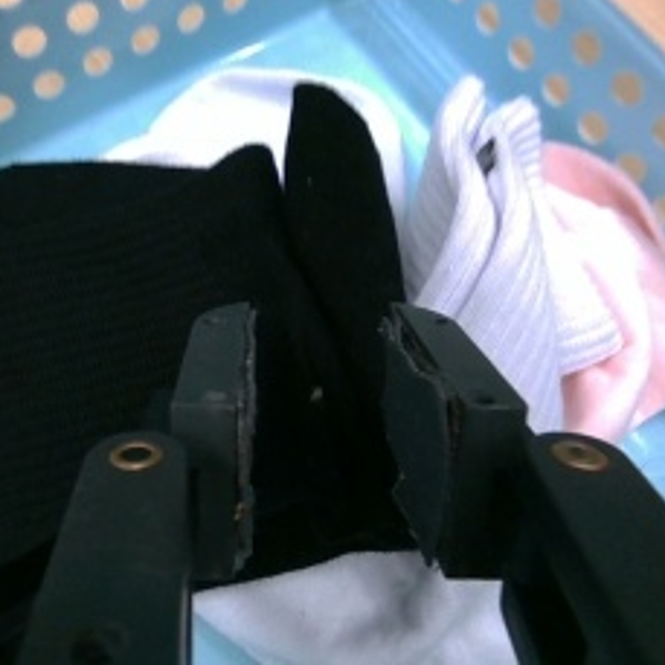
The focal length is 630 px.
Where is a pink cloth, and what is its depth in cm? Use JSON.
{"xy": [625, 387], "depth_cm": 14.5}
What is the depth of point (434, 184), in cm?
13.3
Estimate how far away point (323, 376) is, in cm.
11.3
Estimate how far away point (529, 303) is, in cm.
12.1
